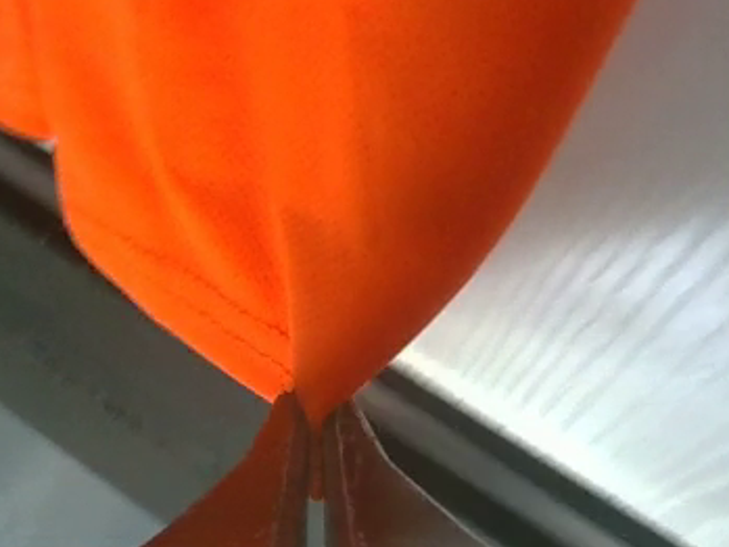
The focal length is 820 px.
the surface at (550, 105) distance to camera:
11.8 centimeters
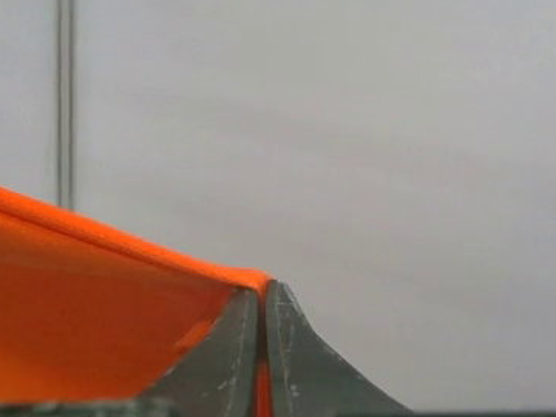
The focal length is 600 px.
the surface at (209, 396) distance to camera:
8.0 centimeters
